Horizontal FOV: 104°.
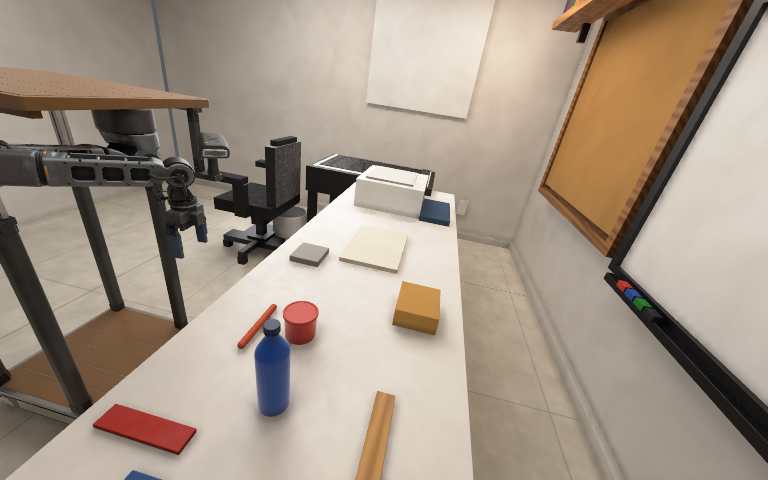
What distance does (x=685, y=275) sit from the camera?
3.723 feet

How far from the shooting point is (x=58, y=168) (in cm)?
63.9

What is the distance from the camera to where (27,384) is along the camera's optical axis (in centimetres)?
128.4

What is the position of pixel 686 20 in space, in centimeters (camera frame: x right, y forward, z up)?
(141.4, 139.8, 102.6)

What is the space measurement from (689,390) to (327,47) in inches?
147.22

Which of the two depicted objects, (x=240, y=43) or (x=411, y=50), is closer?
(x=411, y=50)

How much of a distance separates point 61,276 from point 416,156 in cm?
320.5

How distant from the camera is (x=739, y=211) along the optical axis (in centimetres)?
99.0

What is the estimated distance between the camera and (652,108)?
1.500 metres

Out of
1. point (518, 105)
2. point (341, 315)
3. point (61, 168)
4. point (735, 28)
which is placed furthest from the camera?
point (518, 105)

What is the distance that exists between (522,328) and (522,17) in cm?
277.5

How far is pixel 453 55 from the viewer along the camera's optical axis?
2.950m

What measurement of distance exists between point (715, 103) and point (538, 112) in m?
2.038

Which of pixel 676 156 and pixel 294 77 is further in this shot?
pixel 294 77

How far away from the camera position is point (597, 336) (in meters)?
1.730

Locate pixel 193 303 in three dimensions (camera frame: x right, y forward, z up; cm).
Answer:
(-130.9, 205.4, -43.6)

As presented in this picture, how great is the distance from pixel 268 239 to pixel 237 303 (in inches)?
71.80

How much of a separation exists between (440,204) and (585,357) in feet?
4.325

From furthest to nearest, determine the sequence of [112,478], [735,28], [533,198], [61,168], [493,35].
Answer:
[533,198] > [493,35] > [735,28] > [61,168] > [112,478]

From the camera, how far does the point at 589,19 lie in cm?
209.6

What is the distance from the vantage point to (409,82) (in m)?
3.120

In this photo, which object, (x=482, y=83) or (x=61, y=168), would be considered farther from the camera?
(x=482, y=83)

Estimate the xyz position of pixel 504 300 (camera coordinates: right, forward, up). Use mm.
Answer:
(1057, 2625, -531)
